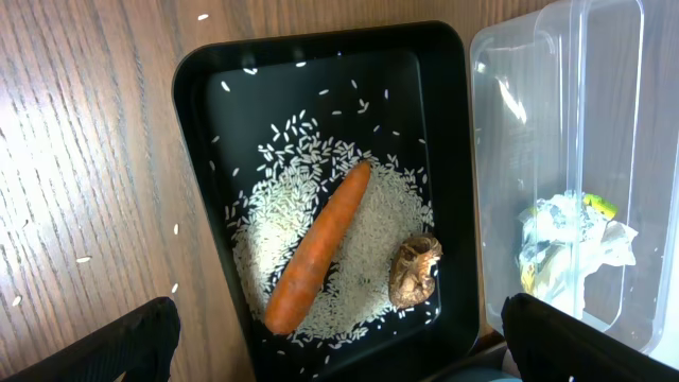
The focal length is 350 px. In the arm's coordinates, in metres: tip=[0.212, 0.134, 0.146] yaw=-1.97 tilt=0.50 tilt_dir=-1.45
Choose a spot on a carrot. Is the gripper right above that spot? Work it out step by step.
Carrot: pixel (298, 287)
Spot straight below the gripper: (243, 196)
Gap right in the image ≈ 0.029 m
Gap up in the image ≈ -0.059 m
Image right, in the arm's axes = (cos(yaw), sin(yaw)) = (cos(-1.97), sin(-1.97)) = (-0.389, -0.921)
Image up, in the arm's axes = (-sin(yaw), cos(yaw)) = (0.921, -0.389)
Move = gap right * image right + gap up * image up = 0.029 * (-0.389, -0.921) + (-0.059) * (0.921, -0.389) = (-0.066, -0.004) m
Goal = tip + move = (0.212, 0.134) + (-0.066, -0.004) = (0.146, 0.130) m
Distance to move = sqrt((-0.066)^2 + (-0.004)^2) = 0.066 m
Lined up (within 0.02 m)? 0.066 >= 0.02, so no
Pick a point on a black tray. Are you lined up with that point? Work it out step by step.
Black tray: pixel (404, 58)
Spot straight below the gripper: (243, 196)
Gap right in the image ≈ 0.122 m
Gap up in the image ≈ 0.096 m
Image right, in the arm's axes = (cos(yaw), sin(yaw)) = (cos(-1.97), sin(-1.97)) = (-0.389, -0.921)
Image up, in the arm's axes = (-sin(yaw), cos(yaw)) = (0.921, -0.389)
Move = gap right * image right + gap up * image up = 0.122 * (-0.389, -0.921) + 0.096 * (0.921, -0.389) = (0.041, -0.150) m
Goal = tip + move = (0.212, 0.134) + (0.041, -0.150) = (0.253, -0.016) m
Distance to move = sqrt(0.041^2 + (-0.150)^2) = 0.156 m
Lined up (within 0.02 m)? 0.156 >= 0.02, so no
